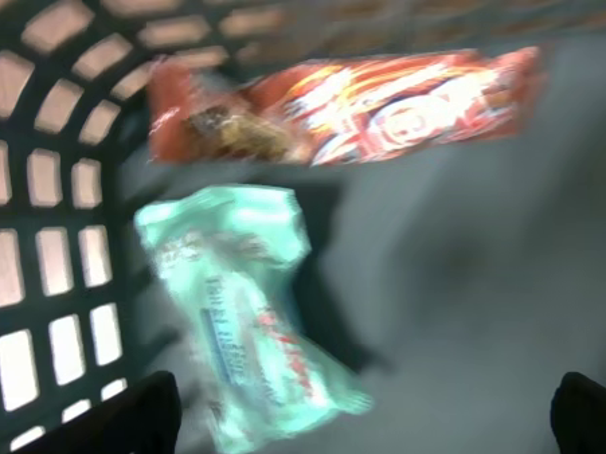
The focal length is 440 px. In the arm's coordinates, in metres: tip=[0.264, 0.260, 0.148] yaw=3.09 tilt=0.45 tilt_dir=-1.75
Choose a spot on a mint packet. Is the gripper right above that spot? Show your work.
Mint packet: pixel (247, 309)
Where the gripper would land: (347, 305)
Error right in the picture ≈ -0.038 m
Error up in the picture ≈ 0.007 m
Picture right, in the arm's axes = (cos(yaw), sin(yaw)) = (cos(3.09), sin(3.09)) = (-0.999, 0.052)
Picture up, in the arm's axes = (-sin(yaw), cos(yaw)) = (-0.052, -0.999)
Move = error right × picture right + error up × picture up = -0.038 × (-0.999, 0.052) + 0.007 × (-0.052, -0.999) = (0.038, -0.009) m
Goal = tip + move = (0.264, 0.260) + (0.038, -0.009) = (0.302, 0.251) m
Distance to move = √(0.038² + (-0.009)²) = 0.039 m
Lined up (within 0.02 m)? 0.039 ≥ 0.02, so no
